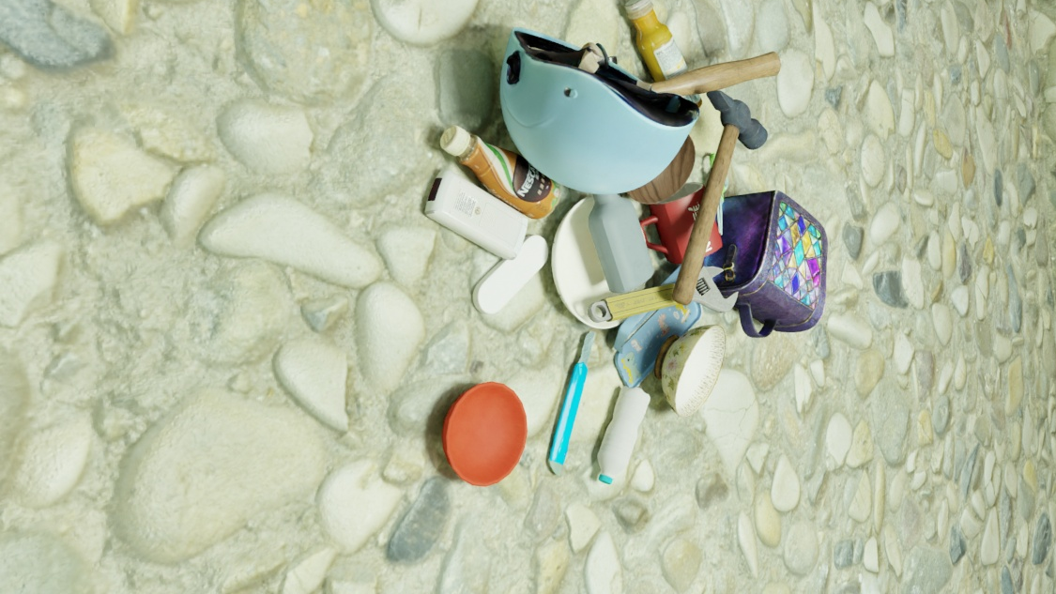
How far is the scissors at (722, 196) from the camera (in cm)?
135.4
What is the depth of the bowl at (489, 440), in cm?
102.4
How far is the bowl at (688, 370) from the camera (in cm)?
127.0
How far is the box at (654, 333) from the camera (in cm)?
127.2
